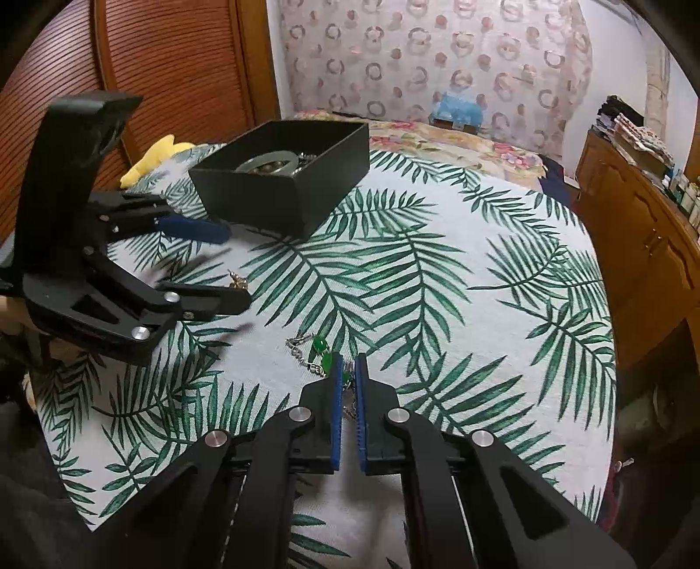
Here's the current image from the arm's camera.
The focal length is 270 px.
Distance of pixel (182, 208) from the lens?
26.5 centimeters
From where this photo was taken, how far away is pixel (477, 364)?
13.6 centimeters
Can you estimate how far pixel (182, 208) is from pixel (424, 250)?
27.2 centimeters
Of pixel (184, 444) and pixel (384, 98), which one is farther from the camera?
Pixel (384, 98)
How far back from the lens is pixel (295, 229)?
20.0 centimeters
